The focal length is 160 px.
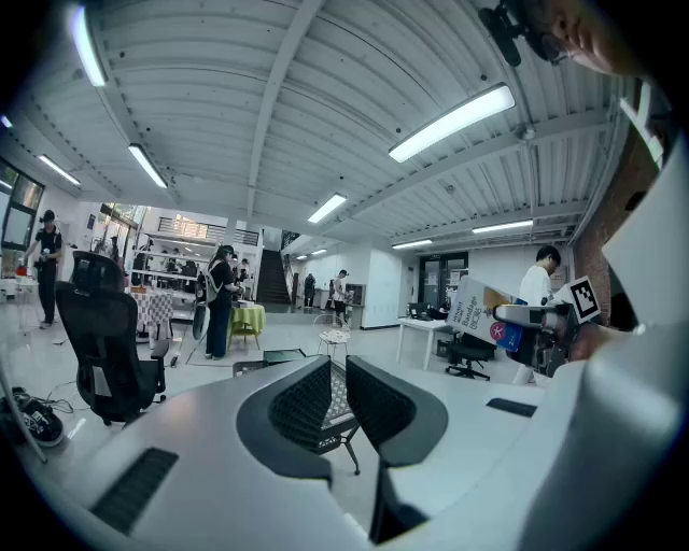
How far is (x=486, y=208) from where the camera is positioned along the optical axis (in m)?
2.39

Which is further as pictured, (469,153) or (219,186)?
(219,186)

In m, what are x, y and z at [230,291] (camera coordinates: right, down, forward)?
(-1.430, 0.194, 1.845)

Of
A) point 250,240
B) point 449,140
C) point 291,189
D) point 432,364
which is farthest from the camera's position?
point 250,240

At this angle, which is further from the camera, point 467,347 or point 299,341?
point 299,341

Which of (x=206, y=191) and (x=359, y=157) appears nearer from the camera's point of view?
(x=359, y=157)

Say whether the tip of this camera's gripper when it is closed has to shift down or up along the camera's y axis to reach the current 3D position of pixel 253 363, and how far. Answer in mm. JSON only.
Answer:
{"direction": "down", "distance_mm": 479}

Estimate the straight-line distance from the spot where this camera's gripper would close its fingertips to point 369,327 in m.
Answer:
4.69

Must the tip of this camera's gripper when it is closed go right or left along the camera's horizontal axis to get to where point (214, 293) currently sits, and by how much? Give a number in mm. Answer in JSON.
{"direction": "left", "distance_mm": 1614}

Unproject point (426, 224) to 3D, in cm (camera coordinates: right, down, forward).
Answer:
(209.5, -128.4, 365.0)

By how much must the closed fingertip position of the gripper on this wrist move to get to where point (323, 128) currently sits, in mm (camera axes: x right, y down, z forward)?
(-217, -1709, 1329)

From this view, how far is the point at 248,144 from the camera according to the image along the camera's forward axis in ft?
5.29

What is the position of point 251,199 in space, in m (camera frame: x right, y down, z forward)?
(-1.785, -1.508, 2.776)

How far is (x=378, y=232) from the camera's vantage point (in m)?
4.56

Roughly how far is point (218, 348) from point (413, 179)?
11.733 feet

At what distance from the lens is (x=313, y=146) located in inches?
67.90

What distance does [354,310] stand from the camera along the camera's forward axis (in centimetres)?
455.8

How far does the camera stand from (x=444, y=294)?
493.1 centimetres

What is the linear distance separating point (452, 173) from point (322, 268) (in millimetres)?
5136

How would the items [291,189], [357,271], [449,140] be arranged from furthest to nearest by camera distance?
[357,271], [291,189], [449,140]

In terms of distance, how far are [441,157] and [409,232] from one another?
2838mm

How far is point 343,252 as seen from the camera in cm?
543.5

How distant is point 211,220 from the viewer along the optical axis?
5891 mm

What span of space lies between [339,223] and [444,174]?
2.43 m

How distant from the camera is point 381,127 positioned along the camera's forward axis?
1356mm

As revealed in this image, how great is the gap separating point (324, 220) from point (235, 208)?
2.32 meters

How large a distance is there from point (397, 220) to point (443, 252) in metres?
2.39
